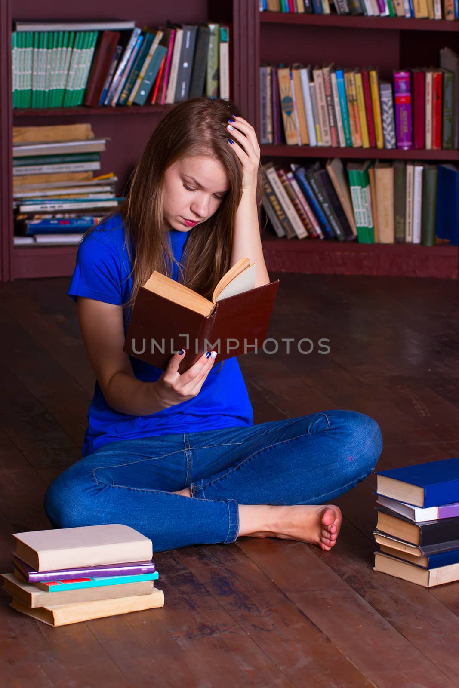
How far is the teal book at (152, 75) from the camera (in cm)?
680.7
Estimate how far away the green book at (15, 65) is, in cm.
657.5
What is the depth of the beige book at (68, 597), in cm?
269.3
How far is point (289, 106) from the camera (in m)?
6.905
